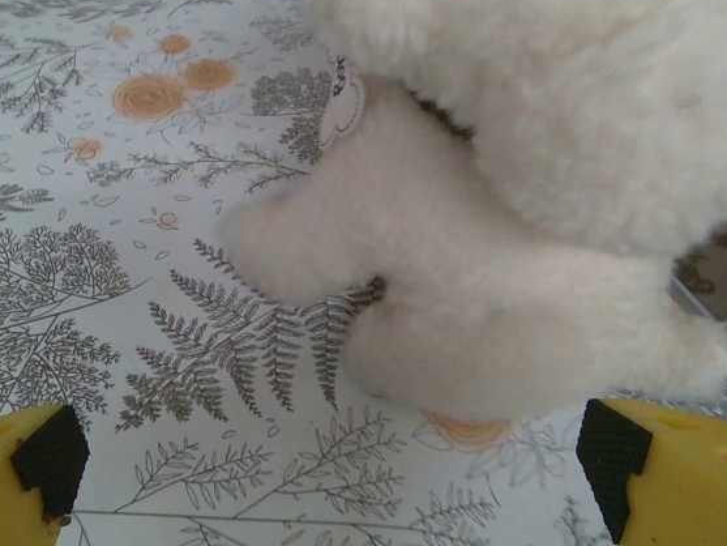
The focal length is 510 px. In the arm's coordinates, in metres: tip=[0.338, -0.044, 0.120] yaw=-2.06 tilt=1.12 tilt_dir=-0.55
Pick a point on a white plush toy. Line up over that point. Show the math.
White plush toy: pixel (520, 154)
Where the gripper would land: (296, 528)
Gap right in the image ≈ 0.037 m
Gap up in the image ≈ 0.047 m
Image right, in the arm's axes = (cos(yaw), sin(yaw)) = (cos(-2.06), sin(-2.06)) = (-0.470, -0.883)
Image up, in the arm's axes = (-sin(yaw), cos(yaw)) = (0.883, -0.470)
Move = gap right * image right + gap up * image up = 0.037 * (-0.470, -0.883) + 0.047 * (0.883, -0.470) = (0.024, -0.055) m
Goal = tip + move = (0.338, -0.044) + (0.024, -0.055) = (0.362, -0.099) m
Length of the move = sqrt(0.024^2 + (-0.055)^2) = 0.060 m
Lined up to begin with (within 0.02 m)? 0.060 >= 0.02, so no
